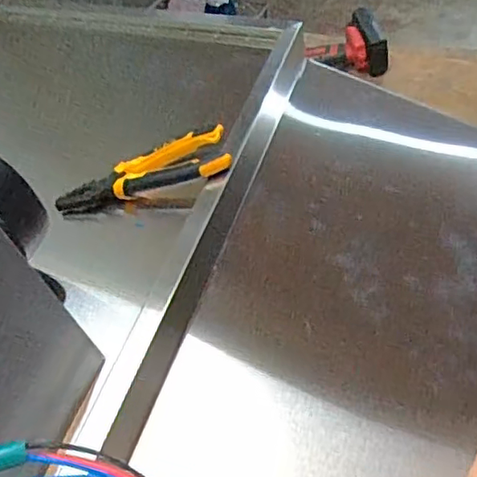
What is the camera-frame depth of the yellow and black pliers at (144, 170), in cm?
52.6
